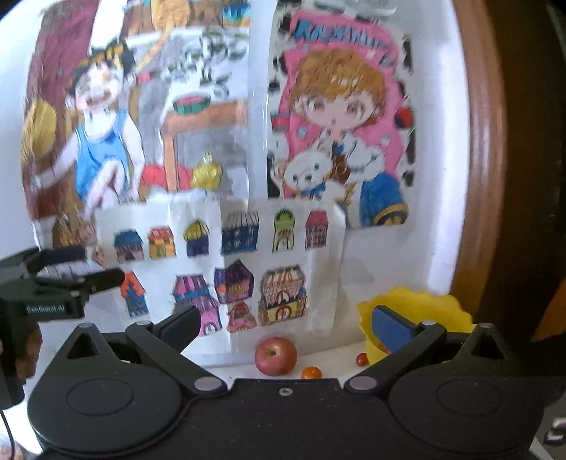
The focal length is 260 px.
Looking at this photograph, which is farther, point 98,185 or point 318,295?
point 318,295

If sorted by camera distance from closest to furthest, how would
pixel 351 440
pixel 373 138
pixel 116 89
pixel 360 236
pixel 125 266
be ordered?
pixel 351 440 < pixel 116 89 < pixel 125 266 < pixel 373 138 < pixel 360 236

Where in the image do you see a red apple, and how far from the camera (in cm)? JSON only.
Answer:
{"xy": [275, 356], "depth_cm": 39.0}

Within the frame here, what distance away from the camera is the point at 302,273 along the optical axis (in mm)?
409

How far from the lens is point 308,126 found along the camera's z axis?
342 millimetres

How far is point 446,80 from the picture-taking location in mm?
355

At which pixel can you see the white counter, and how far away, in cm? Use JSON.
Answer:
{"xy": [333, 368], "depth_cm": 42.1}

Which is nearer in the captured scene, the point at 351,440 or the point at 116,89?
the point at 351,440

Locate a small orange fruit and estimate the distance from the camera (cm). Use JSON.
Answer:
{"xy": [311, 372], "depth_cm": 38.4}

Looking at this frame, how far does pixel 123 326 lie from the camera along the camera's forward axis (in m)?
0.358

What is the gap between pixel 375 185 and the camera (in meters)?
0.398

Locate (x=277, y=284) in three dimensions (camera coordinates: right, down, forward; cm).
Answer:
(-1.5, 6.2, 40.2)

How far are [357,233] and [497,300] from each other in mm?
325

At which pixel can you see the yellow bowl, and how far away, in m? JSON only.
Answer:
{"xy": [417, 306], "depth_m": 0.452}

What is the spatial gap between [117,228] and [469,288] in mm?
574

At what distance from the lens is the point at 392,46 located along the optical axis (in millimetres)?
324

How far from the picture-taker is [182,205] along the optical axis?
325mm

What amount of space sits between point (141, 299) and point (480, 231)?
0.554 m

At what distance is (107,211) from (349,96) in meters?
0.383

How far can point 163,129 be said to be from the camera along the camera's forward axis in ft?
0.959

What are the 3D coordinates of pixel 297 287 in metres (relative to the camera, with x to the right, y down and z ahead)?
(0.016, 0.068, 0.413)
